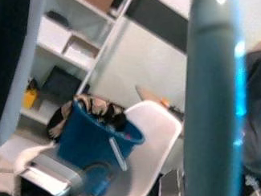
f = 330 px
straight-line distance the point at [197, 189] to the hook located at [206, 135] (millimeters): 11
the hook located at [206, 135] depth estimate (millimeters): 61
the point at [216, 194] distance from viewpoint (millimeters): 60
the point at [208, 39] observed depth (millimeters): 60
the point at [197, 189] z distance from camera (millimeters): 62
